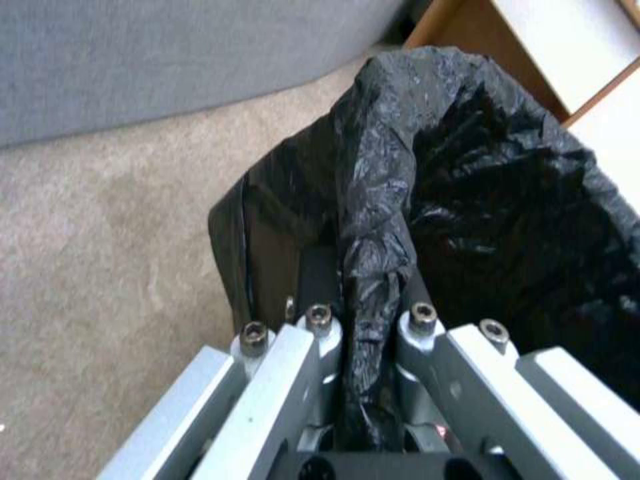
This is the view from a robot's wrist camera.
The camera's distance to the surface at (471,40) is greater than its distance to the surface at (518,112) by 90 centimeters.
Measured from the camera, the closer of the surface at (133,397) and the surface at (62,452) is the surface at (62,452).
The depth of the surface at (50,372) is 28 centimeters.
